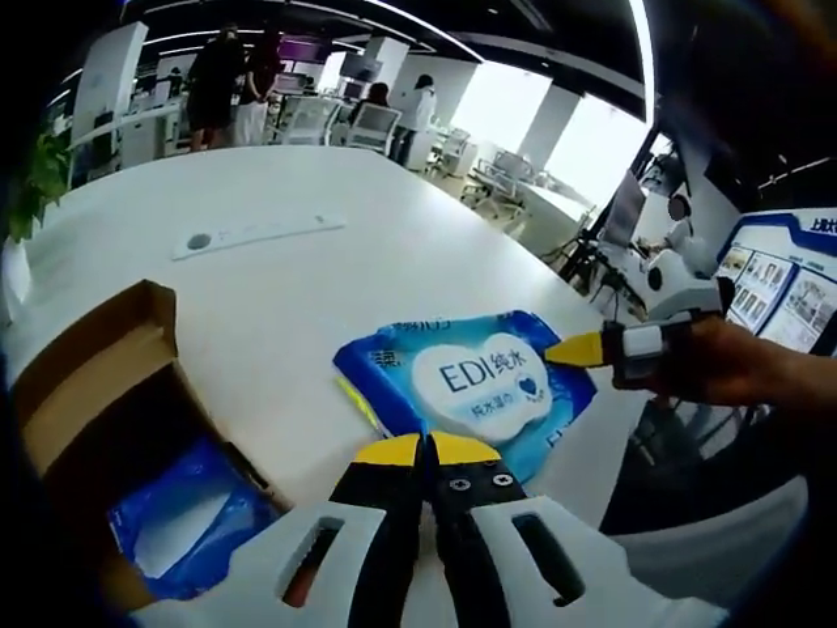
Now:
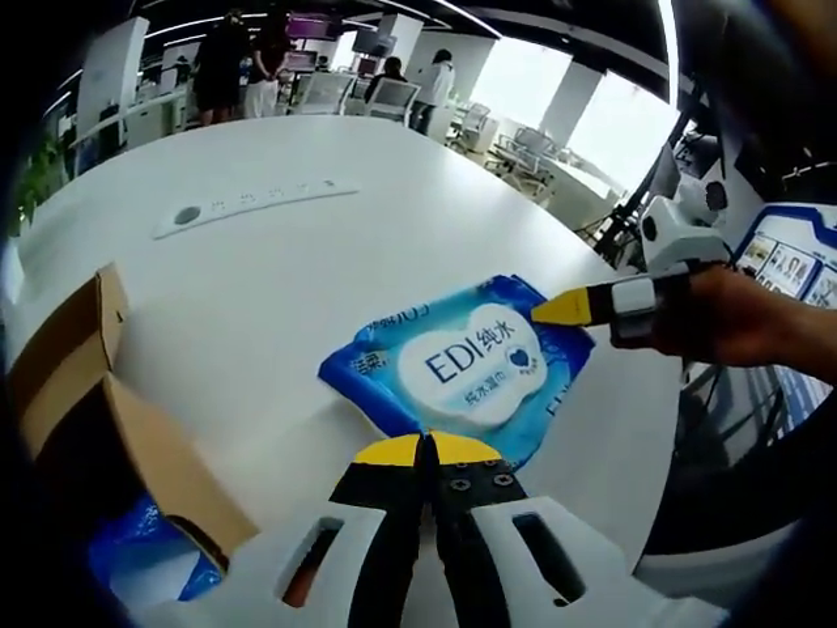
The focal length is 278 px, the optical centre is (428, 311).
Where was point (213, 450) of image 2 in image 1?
[238, 429]
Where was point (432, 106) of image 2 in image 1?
[413, 131]
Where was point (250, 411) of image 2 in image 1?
[268, 399]
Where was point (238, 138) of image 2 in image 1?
[236, 166]
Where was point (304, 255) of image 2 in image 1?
[303, 282]
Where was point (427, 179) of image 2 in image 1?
[404, 213]
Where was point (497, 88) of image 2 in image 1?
[478, 113]
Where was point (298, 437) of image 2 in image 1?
[305, 417]
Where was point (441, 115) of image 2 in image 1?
[422, 140]
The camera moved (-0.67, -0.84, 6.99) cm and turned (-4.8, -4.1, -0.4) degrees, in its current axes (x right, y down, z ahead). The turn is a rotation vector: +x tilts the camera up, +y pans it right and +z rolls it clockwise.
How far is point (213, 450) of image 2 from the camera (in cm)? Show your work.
In image 1: (238, 429)
Lens distortion: too large to triangulate
Depth ~ 11.7 cm
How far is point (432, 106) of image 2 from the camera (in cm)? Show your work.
In image 1: (413, 131)
Lens distortion: too large to triangulate
Depth ~ 288.6 cm
